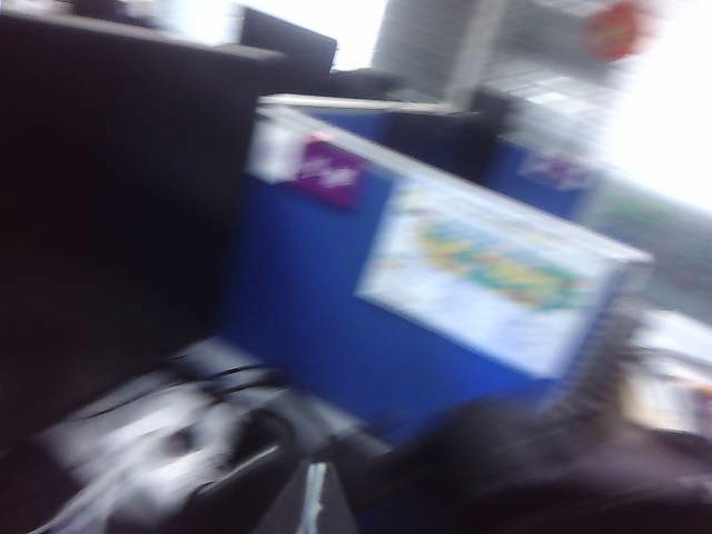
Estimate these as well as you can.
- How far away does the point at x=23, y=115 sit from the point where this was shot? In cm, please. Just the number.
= 30.9
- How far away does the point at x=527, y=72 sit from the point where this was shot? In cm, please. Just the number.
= 175.8
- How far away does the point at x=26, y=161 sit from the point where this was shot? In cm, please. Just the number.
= 32.5
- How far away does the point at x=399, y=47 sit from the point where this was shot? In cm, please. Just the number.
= 192.8
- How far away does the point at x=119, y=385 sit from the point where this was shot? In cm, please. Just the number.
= 54.0
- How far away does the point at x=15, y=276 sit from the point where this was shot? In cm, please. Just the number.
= 36.0
